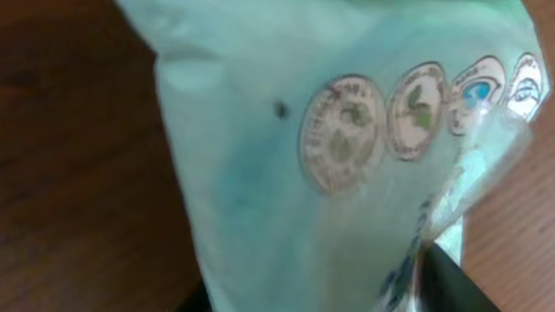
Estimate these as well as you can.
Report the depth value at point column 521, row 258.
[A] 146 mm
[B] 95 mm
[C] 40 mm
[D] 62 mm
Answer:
A
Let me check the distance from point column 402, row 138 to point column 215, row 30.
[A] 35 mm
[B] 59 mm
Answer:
A
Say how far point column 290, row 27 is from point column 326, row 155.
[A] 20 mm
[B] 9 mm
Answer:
A
